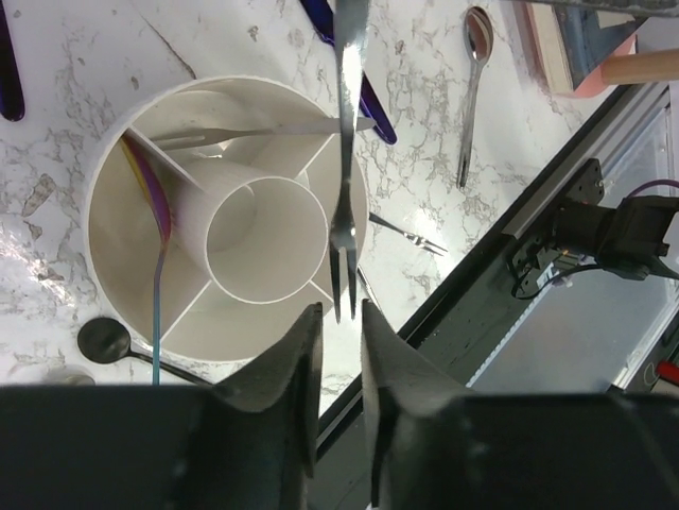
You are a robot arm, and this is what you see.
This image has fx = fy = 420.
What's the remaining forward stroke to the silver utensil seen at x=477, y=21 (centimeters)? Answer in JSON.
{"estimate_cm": 32.9}
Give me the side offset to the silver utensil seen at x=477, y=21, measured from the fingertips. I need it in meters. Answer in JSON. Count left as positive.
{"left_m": -0.125}
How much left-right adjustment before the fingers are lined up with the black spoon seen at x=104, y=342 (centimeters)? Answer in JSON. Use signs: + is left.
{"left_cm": 15.7}
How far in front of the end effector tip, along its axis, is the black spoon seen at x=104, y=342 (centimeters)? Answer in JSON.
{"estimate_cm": 4.9}
